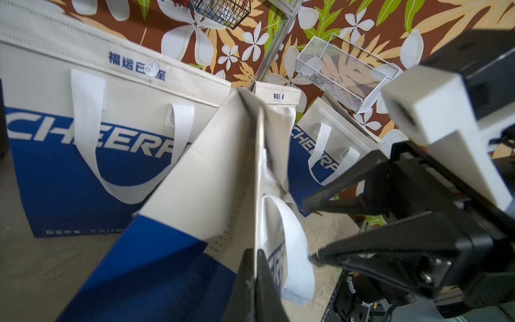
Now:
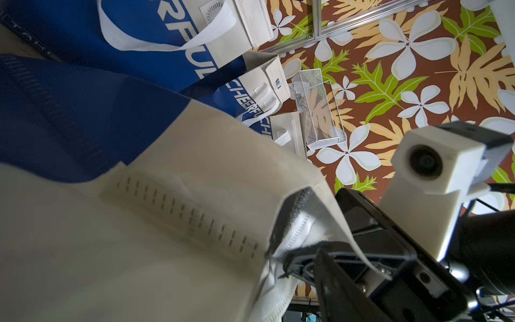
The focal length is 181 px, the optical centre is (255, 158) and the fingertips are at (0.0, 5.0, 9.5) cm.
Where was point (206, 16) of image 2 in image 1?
[173, 124]
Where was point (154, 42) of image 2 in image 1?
[157, 174]
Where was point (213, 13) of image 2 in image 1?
[174, 118]
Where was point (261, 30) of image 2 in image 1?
[216, 90]
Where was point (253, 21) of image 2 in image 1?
[205, 92]
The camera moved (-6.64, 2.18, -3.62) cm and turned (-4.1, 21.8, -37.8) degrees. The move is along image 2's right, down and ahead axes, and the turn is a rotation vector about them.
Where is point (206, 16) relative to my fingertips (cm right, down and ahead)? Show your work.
Match in image 1: (173, 124)
Lens distortion: small
With the camera's turn undone = (173, 124) rotated by (4.1, -21.8, 37.8) degrees = (130, 18)
Disparity in x = 130 - 206 = -76 px
Pixels from centre = 130 - 255 = -125 px
Depth = (focal length · move right - pixels from centre · move ahead) / disparity = (181 · (-6.64) - (-125) · (-3.62)) / (-76) = (-1201.84 - 452.5) / (-76) = -1654.34 / (-76) = 21.8 cm
Right of the camera ≈ -5.9 cm
Down from the camera ≈ -16.0 cm
Offset = (right, down, depth) - fingertips = (-5.9, -16.0, 21.8) - (0.0, 5.0, 9.5) = (-5.9, -21.0, 12.3) cm
Between the fingers? no
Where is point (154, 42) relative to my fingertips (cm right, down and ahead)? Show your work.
Match in image 1: (157, 174)
Lens distortion: small
With the camera's turn undone = (157, 174) rotated by (4.1, -21.8, 37.8) degrees = (63, 50)
Disparity in x = 63 - 154 = -91 px
Pixels from centre = 63 - 255 = -192 px
Depth = (focal length · move right - pixels from centre · move ahead) / disparity = (181 · (-6.64) - (-192) · (-3.62)) / (-91) = (-1201.84 - 695.04) / (-91) = -1896.88 / (-91) = 20.8 cm
Right of the camera ≈ -11.6 cm
Down from the camera ≈ -12.4 cm
Offset = (right, down, depth) - fingertips = (-11.6, -12.4, 20.8) - (0.0, 5.0, 9.5) = (-11.6, -17.4, 11.3) cm
Between the fingers? no
